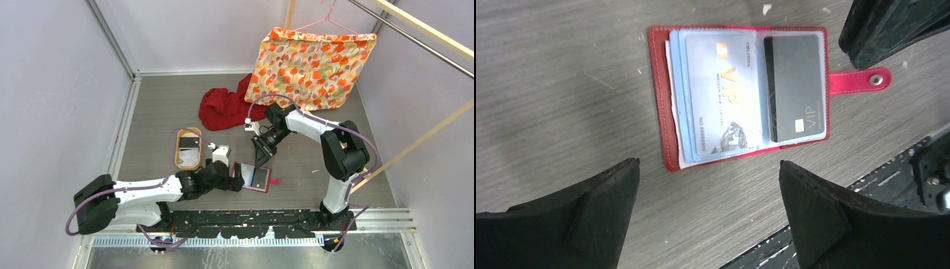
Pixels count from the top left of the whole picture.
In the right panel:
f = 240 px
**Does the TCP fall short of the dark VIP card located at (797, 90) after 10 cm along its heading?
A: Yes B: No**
B

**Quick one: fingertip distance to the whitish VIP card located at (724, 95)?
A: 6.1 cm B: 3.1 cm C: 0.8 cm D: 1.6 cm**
A

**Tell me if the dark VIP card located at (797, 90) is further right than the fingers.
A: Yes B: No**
A

